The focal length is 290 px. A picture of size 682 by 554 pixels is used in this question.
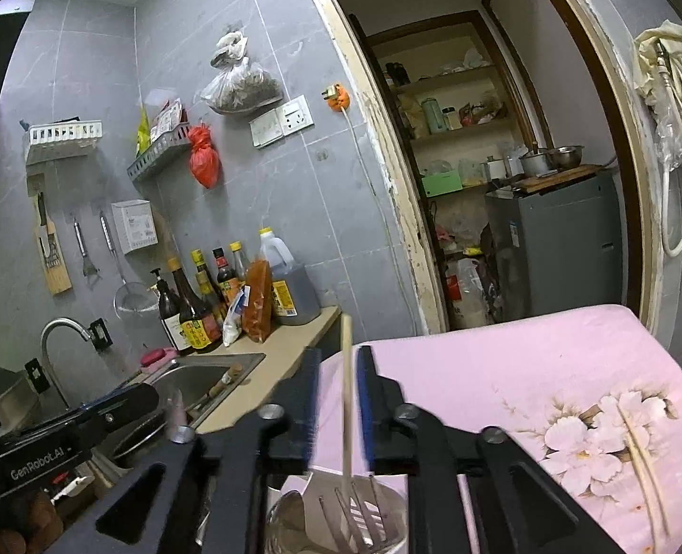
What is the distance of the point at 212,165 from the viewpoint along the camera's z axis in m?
0.709

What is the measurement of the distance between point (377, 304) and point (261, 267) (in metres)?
0.306

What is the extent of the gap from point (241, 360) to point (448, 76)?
1.984 metres

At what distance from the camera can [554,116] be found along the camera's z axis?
107.4 centimetres

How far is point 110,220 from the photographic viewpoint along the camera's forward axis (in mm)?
677

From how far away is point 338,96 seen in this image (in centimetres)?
58.5

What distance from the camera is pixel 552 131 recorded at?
1.173 meters

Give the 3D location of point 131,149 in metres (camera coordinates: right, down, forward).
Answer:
(-0.732, -0.454, 0.757)

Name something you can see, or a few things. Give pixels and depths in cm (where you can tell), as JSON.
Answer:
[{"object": "spoon", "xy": [289, 521]}, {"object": "wooden chopstick", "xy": [346, 388]}, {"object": "pink flowered cloth", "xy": [497, 369], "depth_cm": 33.0}, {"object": "fork", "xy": [362, 523]}]

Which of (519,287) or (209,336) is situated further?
(519,287)

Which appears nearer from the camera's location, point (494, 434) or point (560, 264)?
point (494, 434)

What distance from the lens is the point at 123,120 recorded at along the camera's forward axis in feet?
2.352

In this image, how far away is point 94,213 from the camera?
0.622 m

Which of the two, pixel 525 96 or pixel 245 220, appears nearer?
pixel 245 220

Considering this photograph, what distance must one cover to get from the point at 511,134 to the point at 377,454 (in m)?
2.133

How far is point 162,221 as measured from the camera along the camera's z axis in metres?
0.865

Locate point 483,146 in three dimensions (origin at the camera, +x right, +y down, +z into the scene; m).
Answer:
(0.958, -0.878, 1.652)

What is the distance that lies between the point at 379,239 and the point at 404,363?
369 mm
